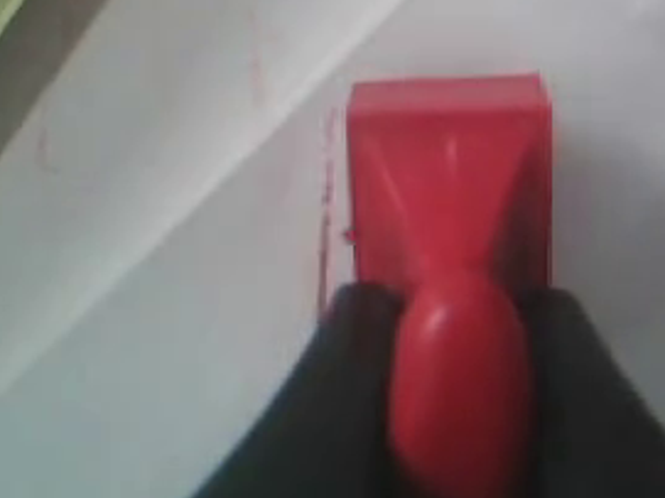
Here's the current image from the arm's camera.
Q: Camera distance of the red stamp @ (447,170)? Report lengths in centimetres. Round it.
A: about 11 centimetres
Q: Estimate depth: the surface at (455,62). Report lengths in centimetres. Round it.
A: about 14 centimetres
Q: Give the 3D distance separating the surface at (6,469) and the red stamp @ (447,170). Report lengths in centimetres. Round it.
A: about 8 centimetres
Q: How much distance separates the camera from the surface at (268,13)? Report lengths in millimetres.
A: about 144 millimetres
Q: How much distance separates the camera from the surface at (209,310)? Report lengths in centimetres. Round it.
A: about 15 centimetres
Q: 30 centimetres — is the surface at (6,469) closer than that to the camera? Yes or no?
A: yes
